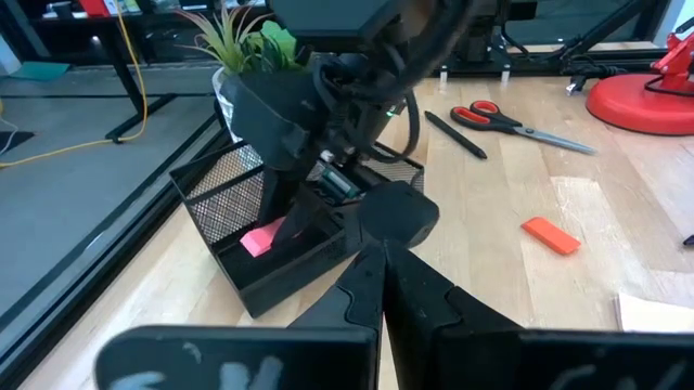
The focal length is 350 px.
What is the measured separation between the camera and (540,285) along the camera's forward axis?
291 millimetres

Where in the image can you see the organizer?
(284, 277)

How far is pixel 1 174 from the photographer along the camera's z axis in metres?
2.256

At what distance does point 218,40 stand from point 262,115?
0.228 m

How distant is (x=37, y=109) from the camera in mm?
3070

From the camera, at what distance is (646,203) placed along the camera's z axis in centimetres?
35.3

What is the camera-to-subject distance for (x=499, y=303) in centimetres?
28.2

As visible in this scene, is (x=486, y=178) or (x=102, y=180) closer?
(x=486, y=178)

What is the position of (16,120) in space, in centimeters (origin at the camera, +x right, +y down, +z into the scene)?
(-279.3, -65.4, 291.2)

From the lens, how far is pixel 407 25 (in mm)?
170

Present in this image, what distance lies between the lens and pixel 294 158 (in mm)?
196

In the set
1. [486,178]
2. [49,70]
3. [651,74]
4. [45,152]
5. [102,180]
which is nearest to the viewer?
[486,178]

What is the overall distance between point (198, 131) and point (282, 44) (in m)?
2.339

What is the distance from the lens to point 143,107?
2703mm

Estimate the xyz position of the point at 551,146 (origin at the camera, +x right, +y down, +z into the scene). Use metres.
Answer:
(0.257, -0.067, 0.447)

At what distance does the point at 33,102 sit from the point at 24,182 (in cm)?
161.4

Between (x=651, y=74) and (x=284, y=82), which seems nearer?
(x=284, y=82)

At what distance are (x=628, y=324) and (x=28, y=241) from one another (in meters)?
2.333
